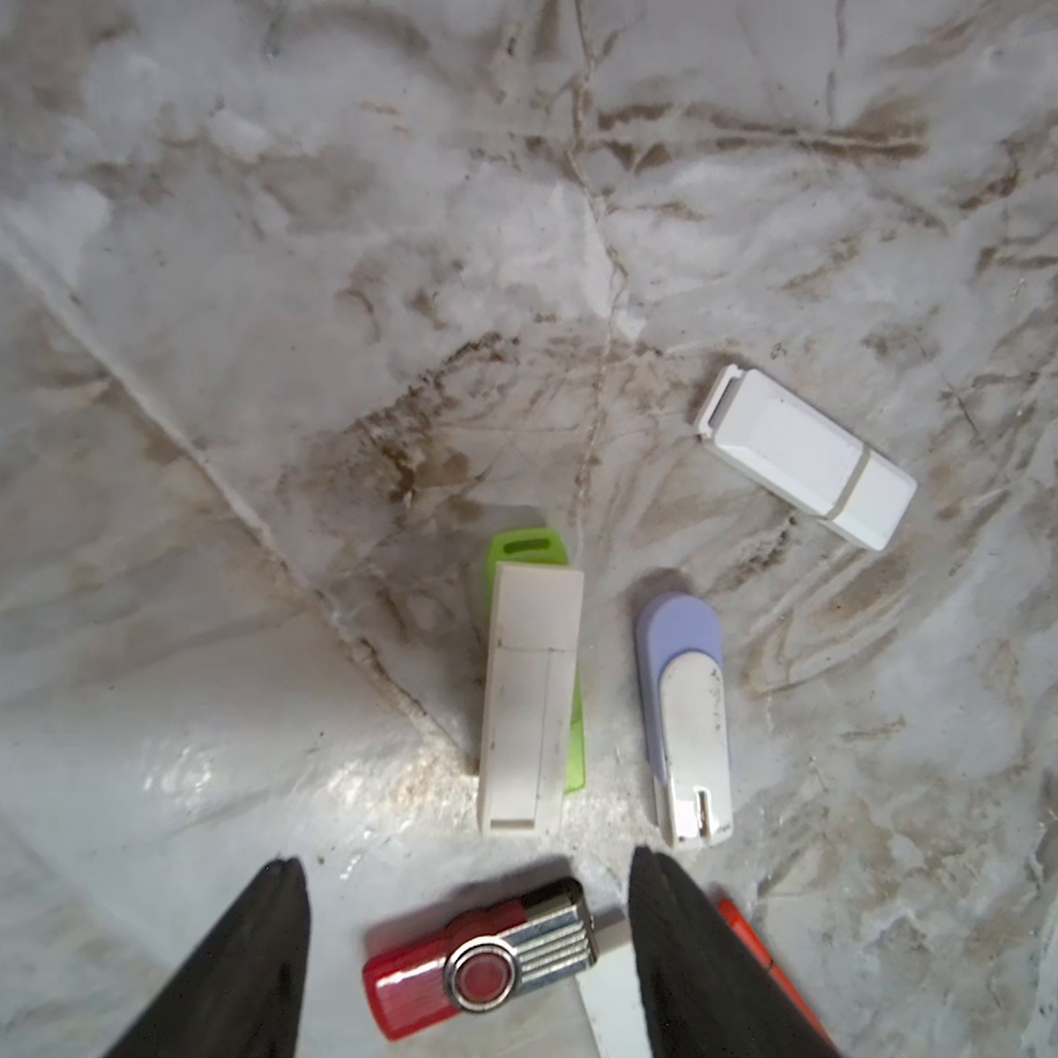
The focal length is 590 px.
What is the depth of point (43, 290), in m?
0.116
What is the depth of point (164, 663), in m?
0.128
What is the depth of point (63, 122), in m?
0.112
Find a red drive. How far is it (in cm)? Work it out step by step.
Pixel: (513, 945)
Edge pixels: (367, 1000), (590, 922)
Size in pixels = √((590 - 367)² + (1000 - 922)²) = 236 px
Physical size ≈ 5.4 cm
Distance = focal length · physical size / size in pixels = 590 · 5.4 / 236 = 13.5 cm
